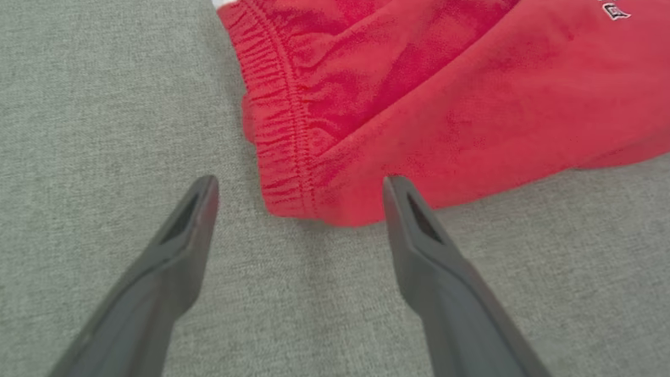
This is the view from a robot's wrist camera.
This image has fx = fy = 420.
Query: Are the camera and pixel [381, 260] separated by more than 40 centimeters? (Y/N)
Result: N
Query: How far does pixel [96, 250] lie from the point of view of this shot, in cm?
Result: 13.8 centimeters
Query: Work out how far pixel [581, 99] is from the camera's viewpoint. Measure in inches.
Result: 6.7 inches
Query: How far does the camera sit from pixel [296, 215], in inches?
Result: 5.6 inches
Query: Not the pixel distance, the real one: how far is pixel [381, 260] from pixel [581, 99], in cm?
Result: 10.3 centimeters
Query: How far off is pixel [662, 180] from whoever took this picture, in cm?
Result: 19.7 centimeters
